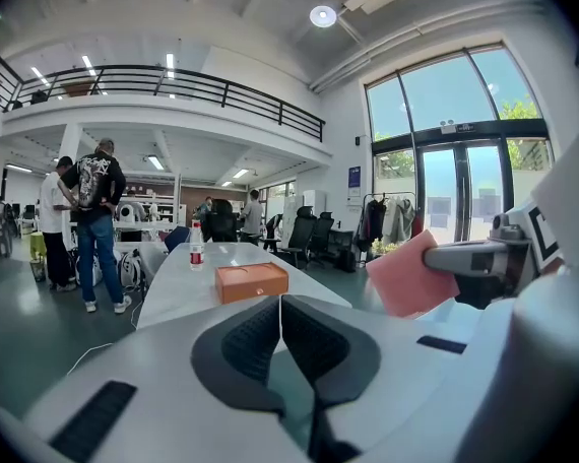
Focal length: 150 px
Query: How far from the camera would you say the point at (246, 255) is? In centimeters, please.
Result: That's 100.1 centimeters.
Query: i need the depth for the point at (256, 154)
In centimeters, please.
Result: Looks like 371.4 centimeters.
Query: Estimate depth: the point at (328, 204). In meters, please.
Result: Estimated at 3.737 meters.
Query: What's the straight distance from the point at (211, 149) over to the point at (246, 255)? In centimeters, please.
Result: Approximately 355.9 centimeters.
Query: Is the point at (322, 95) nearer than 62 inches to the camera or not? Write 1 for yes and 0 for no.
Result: 0
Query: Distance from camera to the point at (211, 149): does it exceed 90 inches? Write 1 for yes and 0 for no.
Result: 1
